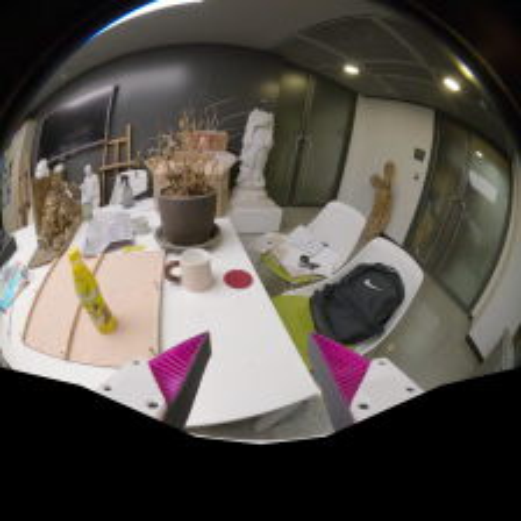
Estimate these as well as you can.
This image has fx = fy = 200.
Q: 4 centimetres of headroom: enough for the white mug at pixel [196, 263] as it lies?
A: Nope.
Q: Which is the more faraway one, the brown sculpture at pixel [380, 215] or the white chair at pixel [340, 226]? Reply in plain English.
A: The brown sculpture.
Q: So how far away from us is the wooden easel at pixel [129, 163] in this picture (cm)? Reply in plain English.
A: It's about 191.3 centimetres away.
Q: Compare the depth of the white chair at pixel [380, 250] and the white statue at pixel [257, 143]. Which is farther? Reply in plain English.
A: The white statue.
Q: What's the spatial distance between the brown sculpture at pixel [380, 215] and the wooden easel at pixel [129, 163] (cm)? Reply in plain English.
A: My estimate is 378.1 centimetres.
